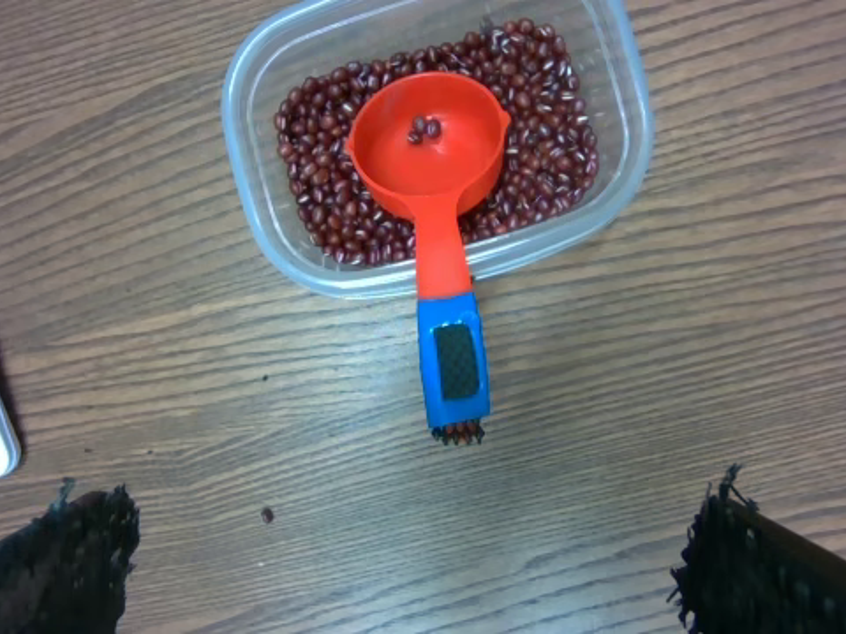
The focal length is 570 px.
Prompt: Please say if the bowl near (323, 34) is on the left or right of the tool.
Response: To line up with the bowl near (323, 34), the gripper must shift left.

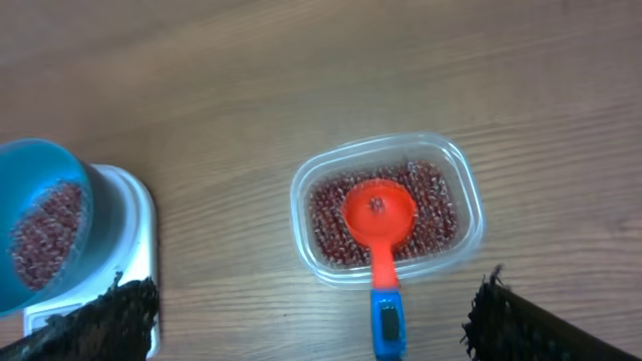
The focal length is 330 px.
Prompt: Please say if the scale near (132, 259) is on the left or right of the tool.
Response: To line up with the scale near (132, 259), the gripper must shift left.

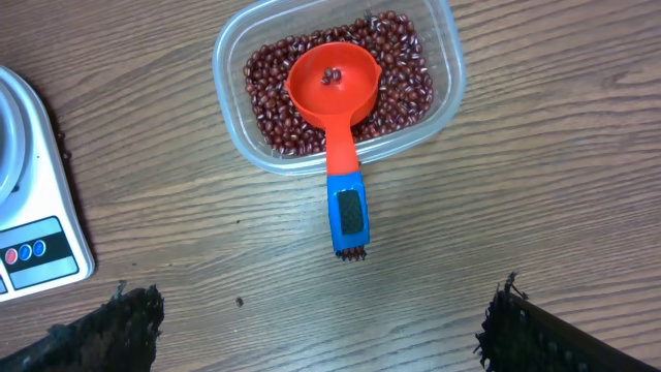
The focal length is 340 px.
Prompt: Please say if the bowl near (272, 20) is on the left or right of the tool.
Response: To line up with the bowl near (272, 20), the gripper must shift left.

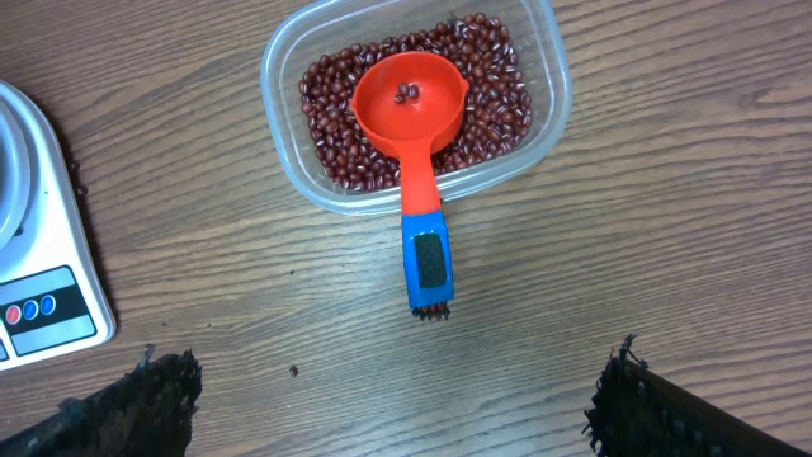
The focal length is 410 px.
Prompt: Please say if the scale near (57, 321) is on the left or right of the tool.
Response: To line up with the scale near (57, 321), the gripper must shift left.

